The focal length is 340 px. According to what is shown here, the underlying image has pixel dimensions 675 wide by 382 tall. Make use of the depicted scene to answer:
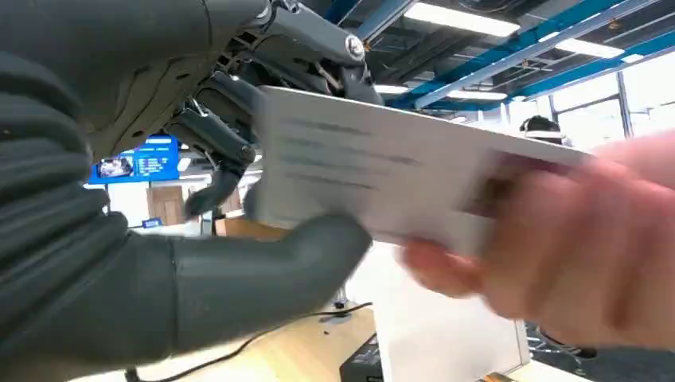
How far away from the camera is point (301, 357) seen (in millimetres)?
554

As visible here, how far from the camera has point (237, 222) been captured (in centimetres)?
88.7

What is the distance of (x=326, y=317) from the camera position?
698mm

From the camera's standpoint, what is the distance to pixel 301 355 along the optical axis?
0.561 m

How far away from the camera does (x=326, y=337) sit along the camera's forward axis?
1.998 feet
